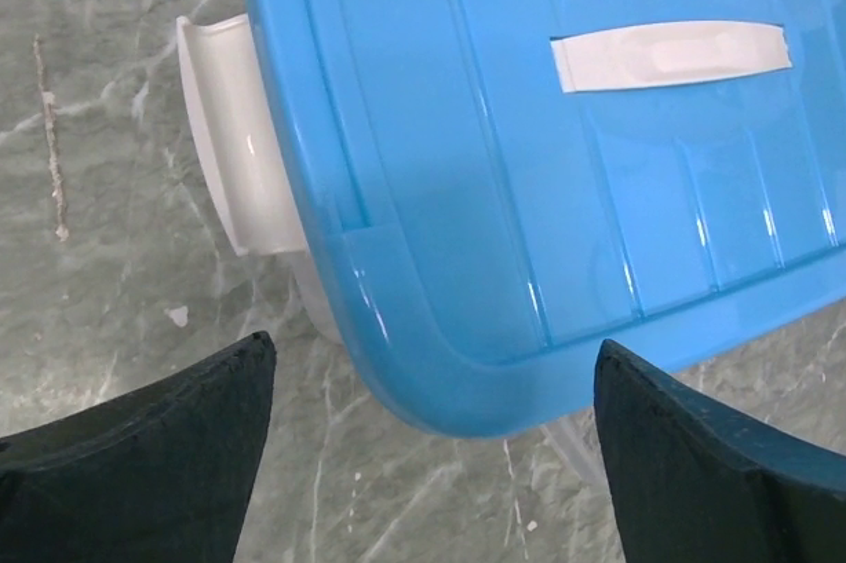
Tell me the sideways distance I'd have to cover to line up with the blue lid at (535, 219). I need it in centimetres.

Right: 3.1 cm.

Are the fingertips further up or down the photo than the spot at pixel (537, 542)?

Up.

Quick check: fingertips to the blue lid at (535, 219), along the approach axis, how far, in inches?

2.5 in.

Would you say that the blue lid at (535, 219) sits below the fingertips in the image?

No.

